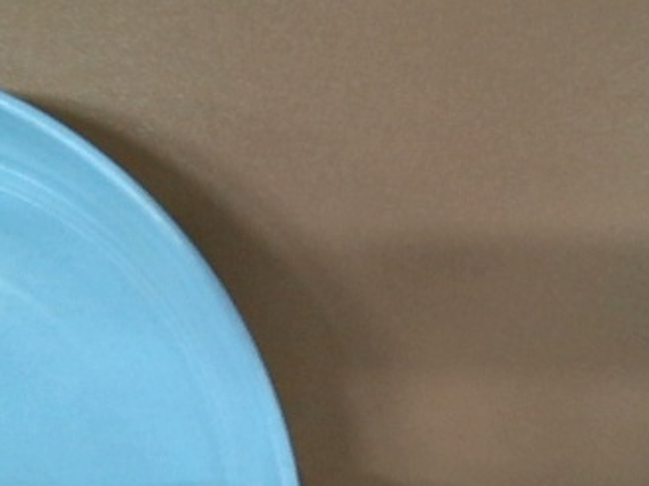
Question: Report the depth value at the surface at (x=446, y=16). (in centimeters)
Answer: 16.6 cm, roughly.

Question: Estimate the distance from the camera to the surface at (x=576, y=119). (in centimeters)
Answer: Close to 16.6 cm.

Question: Estimate how far from the lens the surface at (x=287, y=328) is. (in centimeters)
Answer: Somewhere near 17.3 cm.

Question: How far does the surface at (x=347, y=346) lie from the point of view of this shot? (in centimeters)
Answer: Approximately 17.2 cm.

Question: distance from camera to the surface at (x=444, y=380)? (in centimeters)
Answer: Maybe 17.1 cm.

